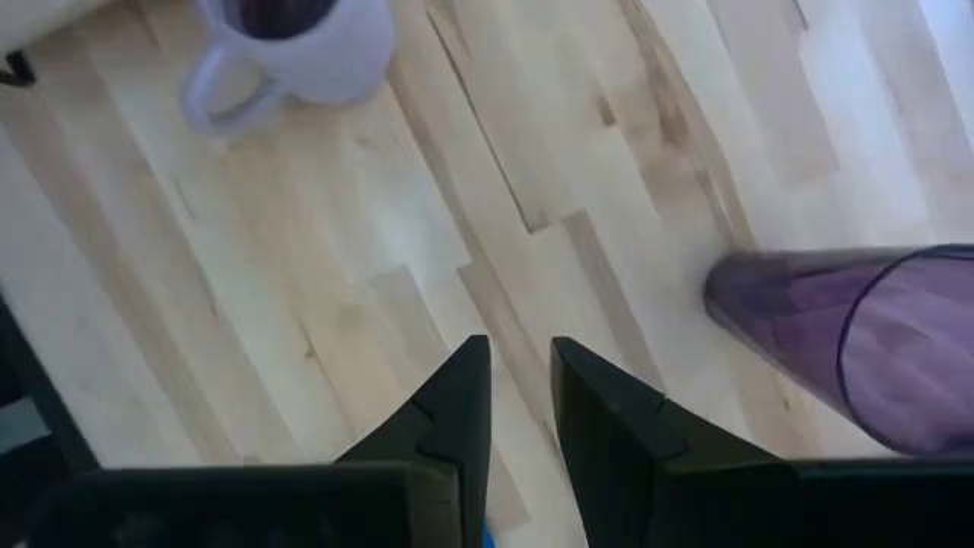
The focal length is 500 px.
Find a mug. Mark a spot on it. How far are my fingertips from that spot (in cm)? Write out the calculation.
Where the fingertips would meet: at (530, 359), depth ~ 10.9 cm
Mug: at (323, 66), depth ~ 27.2 cm
Ahead = object depth - fingertip depth = 27.2 - 10.9 = 16.3 cm
Right of the fingertips ~ -9.8 cm
Down from the fingertips ~ -13.3 cm
Distance = sqrt(ahead**2 + right**2 + down**2) = sqrt(16.3**2 + (-9.8)**2 + (-13.3)**2) = 23.2 cm
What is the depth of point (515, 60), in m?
0.344
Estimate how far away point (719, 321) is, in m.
0.351
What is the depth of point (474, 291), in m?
0.360
